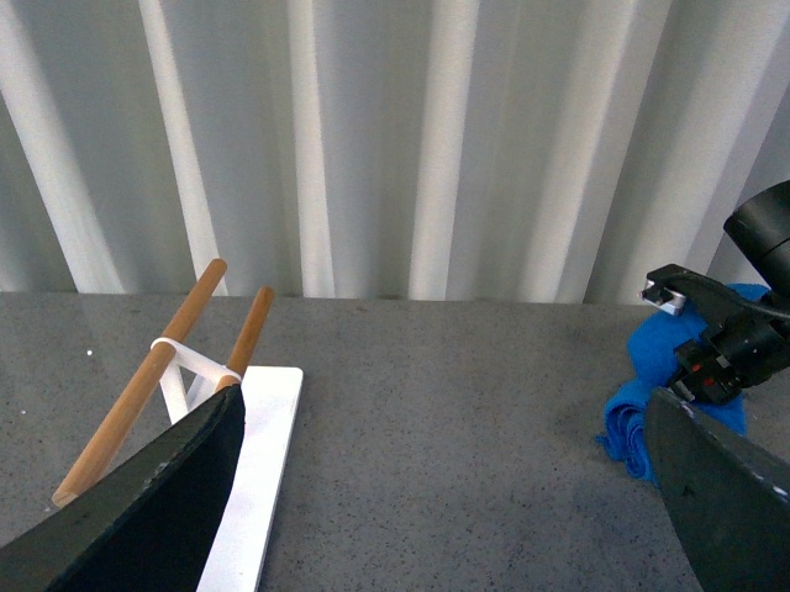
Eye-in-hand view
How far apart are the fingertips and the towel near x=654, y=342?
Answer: ~36.8 cm
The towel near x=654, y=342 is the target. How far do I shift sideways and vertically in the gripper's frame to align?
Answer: right 20.7 cm, down 16.1 cm
